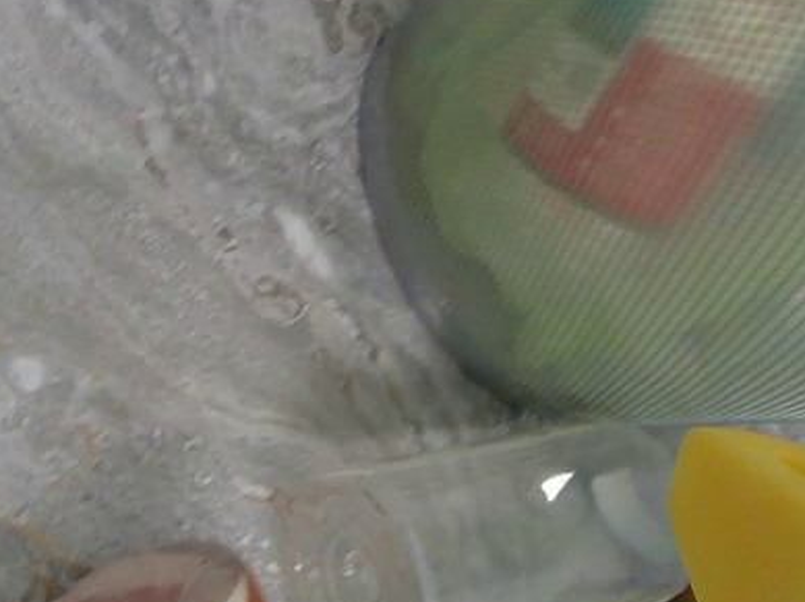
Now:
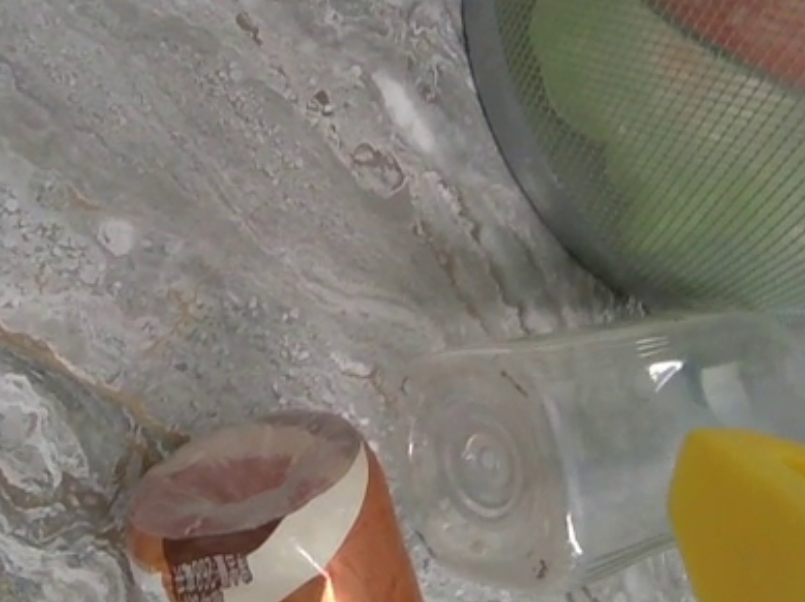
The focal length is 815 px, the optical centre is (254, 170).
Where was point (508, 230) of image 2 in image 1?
[403, 352]
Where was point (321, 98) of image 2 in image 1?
[225, 234]
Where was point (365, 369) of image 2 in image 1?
[266, 492]
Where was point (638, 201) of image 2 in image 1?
[516, 325]
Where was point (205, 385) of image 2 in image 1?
[110, 515]
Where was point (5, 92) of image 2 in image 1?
out of view
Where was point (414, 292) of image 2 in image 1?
[314, 415]
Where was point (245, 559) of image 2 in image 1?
out of view
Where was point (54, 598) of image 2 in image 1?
out of view
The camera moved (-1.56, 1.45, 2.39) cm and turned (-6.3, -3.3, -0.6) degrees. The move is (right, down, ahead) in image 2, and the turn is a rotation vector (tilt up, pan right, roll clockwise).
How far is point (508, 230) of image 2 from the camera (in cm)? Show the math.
Match in image 1: (403, 352)
Lens distortion: small
With the camera's turn undone = (403, 352) rotated by (6.3, 3.3, 0.6) degrees = (447, 263)
Shift in x = 447 − 508 = -61 px
Pixels from centre = 447 − 254 = 193 px
Depth = (focal length × move right − pixels from centre × move ahead) / shift = (815 × (-1.56) − 193 × 2.39) / (-61) = (-1271.4 − 461.27) / (-61) = -1732.67 / (-61) = 28.4 cm
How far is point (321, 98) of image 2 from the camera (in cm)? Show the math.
Match in image 1: (225, 234)
Lens distortion: small
With the camera's turn undone = (225, 234) rotated by (6.3, 3.3, 0.6) degrees = (272, 144)
Shift in x = 272 − 321 = -49 px
Pixels from centre = 272 − 254 = 18 px
Depth = (focal length × move right − pixels from centre × move ahead) / shift = (815 × (-1.56) − 18 × 2.39) / (-49) = (-1271.4 − 43.02) / (-49) = -1314.42 / (-49) = 26.8 cm
